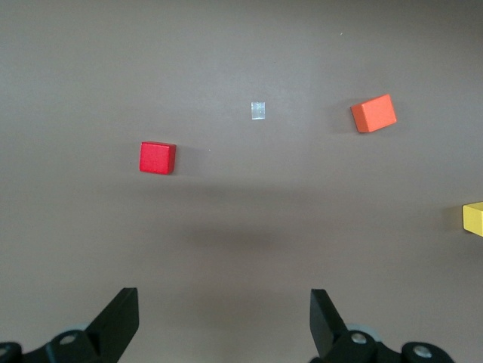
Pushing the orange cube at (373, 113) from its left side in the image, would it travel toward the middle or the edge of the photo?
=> The edge
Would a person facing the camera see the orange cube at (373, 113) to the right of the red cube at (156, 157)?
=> No
